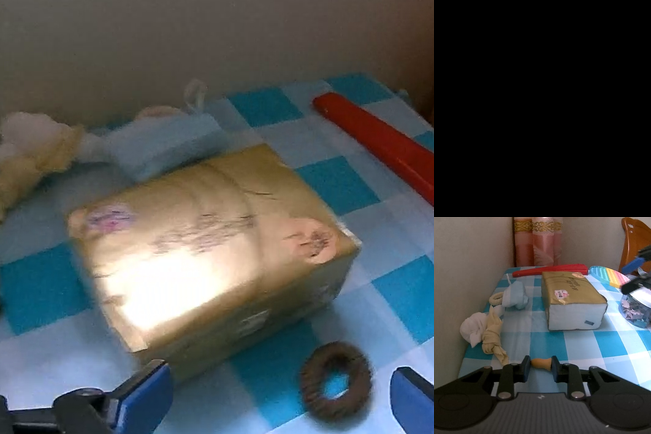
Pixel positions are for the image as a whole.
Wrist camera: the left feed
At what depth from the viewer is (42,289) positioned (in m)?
0.271

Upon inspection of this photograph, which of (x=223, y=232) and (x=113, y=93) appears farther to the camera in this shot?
(x=113, y=93)

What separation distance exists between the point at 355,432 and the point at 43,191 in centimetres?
26.8

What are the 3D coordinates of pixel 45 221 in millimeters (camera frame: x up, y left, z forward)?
(-1, 121, 306)

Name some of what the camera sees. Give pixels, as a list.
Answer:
- brown hair ring (335,390)

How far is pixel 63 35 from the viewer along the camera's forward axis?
11.95 inches

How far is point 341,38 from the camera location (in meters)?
0.425

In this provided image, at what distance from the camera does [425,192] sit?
347 millimetres

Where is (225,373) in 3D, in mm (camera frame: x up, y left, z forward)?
(-87, -3, 244)

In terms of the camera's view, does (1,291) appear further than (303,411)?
Yes

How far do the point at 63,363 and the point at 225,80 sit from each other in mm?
282

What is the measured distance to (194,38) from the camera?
359 mm

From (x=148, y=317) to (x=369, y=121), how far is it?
288 millimetres

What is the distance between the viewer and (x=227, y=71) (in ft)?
1.312

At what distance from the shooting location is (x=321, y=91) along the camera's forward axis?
1.438ft

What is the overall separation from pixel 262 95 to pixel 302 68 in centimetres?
5.4

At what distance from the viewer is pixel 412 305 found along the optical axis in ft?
0.924

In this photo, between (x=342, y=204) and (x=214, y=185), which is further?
(x=342, y=204)
